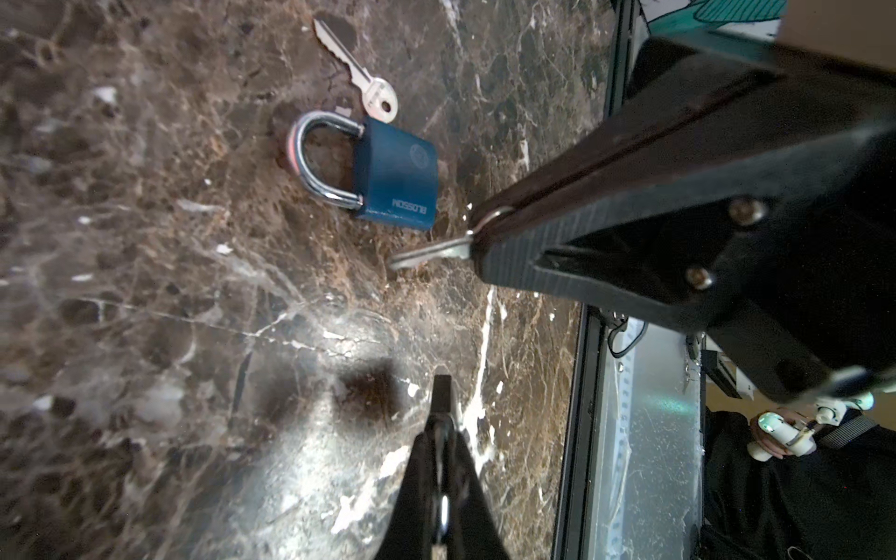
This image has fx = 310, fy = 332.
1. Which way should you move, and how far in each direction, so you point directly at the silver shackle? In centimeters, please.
Move the gripper 3.3 centimetres to the left and 5.8 centimetres up.
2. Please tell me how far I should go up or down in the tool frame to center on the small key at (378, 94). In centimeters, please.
It's 9.0 centimetres up.
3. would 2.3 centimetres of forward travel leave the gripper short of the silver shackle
Yes
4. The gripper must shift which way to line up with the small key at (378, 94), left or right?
Should be left.
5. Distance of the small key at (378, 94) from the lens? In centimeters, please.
13.7 centimetres.
